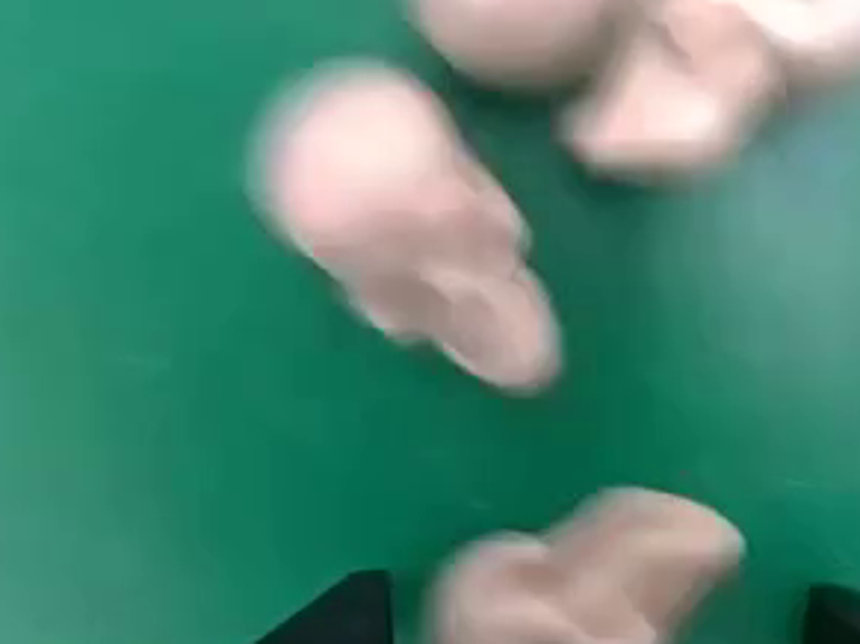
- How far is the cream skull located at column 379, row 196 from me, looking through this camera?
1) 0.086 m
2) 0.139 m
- 1
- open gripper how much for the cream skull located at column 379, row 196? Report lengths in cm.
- 1.8 cm
